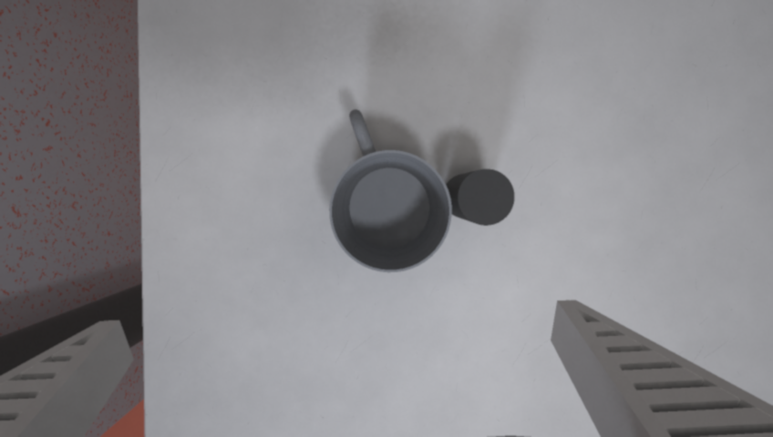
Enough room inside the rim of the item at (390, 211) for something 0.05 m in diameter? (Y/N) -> Y
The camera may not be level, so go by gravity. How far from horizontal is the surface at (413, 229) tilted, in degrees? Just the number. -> 1
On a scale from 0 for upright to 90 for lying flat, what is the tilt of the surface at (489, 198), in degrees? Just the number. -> 90
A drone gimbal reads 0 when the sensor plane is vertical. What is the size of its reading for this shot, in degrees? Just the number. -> 86
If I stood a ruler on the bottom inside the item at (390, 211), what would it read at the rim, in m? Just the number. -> 0.07
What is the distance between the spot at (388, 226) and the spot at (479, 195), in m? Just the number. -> 0.10
